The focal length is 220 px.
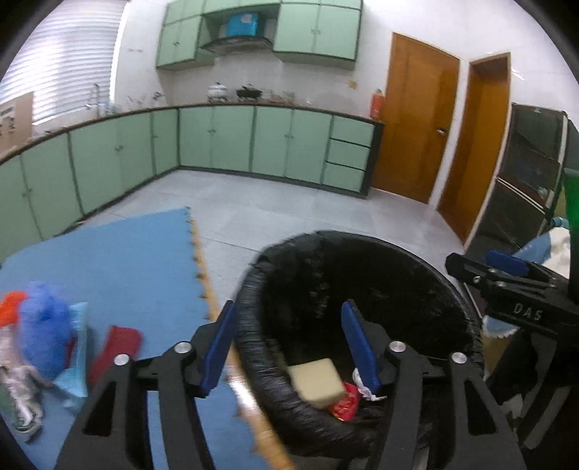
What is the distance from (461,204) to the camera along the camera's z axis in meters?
1.819

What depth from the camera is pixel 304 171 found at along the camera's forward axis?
2018 millimetres

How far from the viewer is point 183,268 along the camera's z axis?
283mm

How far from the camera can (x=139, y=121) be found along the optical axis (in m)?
1.420

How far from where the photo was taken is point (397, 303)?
0.367m

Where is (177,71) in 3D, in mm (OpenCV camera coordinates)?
(-1504, -2353, 1981)

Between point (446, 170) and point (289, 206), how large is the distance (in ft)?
6.252

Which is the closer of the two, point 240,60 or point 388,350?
point 388,350

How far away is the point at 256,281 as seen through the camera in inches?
10.10

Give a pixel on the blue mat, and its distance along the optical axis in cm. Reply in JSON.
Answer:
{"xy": [119, 260], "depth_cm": 27.5}

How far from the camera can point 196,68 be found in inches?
77.45

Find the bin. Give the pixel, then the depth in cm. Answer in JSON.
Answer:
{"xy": [362, 253], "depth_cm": 37.5}

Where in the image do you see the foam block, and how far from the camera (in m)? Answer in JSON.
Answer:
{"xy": [316, 380], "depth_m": 0.338}

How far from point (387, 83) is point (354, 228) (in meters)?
1.735

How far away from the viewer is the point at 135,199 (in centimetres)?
157.4

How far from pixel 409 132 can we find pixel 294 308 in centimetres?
250.2

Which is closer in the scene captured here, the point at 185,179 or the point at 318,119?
the point at 318,119

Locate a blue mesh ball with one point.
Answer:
[43, 332]

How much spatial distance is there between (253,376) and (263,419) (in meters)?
0.043

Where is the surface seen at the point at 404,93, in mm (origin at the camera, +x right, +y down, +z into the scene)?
(1242, -1663, 1745)

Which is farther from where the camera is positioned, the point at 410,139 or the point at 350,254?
the point at 410,139
